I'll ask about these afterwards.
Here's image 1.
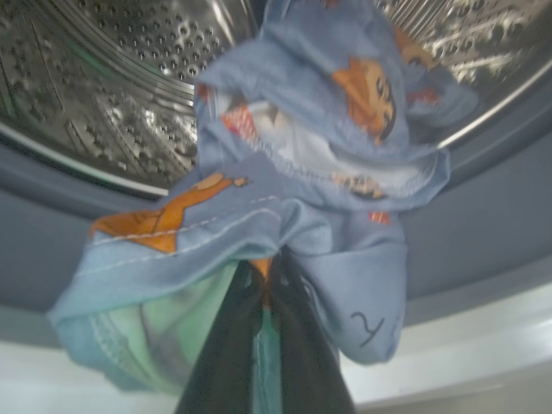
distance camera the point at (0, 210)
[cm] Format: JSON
{"estimate_cm": 10.5}

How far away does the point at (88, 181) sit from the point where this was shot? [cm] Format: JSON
{"estimate_cm": 14.5}

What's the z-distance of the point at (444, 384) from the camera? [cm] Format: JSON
{"estimate_cm": 15.4}

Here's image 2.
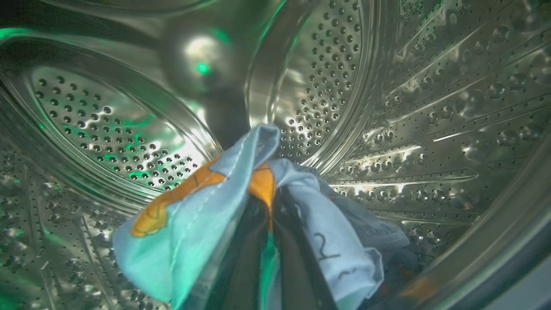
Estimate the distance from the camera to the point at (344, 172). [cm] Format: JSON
{"estimate_cm": 29.0}

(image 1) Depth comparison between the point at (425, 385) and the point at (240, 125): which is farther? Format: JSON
{"estimate": "point at (425, 385)"}

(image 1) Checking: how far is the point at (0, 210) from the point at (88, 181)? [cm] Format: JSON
{"estimate_cm": 4.4}

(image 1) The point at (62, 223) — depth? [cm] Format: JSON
{"estimate_cm": 12.4}

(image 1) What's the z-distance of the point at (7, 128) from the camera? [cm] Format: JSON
{"estimate_cm": 12.6}

